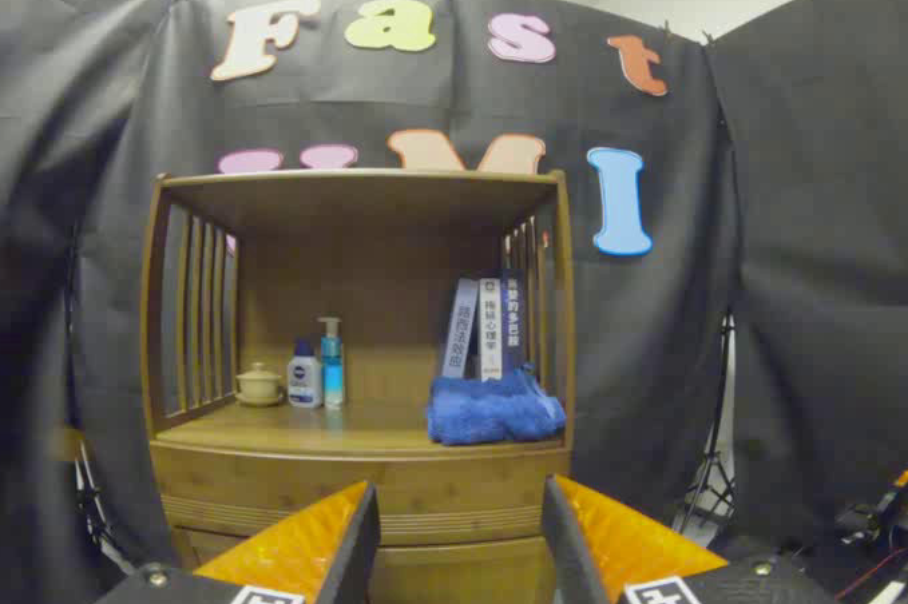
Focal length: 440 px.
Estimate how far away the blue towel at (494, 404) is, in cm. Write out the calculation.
Real size ≈ 16.2 cm
Opposite edges: (429, 409), (558, 401)
Apparent size = √((558 - 429)² + (409 - 401)²) = 129 px
Distance from the camera = focal length · real size / apparent size = 440 · 16.2 / 129 = 55.3 cm
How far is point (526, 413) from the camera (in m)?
0.514
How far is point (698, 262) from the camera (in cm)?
105.7
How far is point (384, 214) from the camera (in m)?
0.714
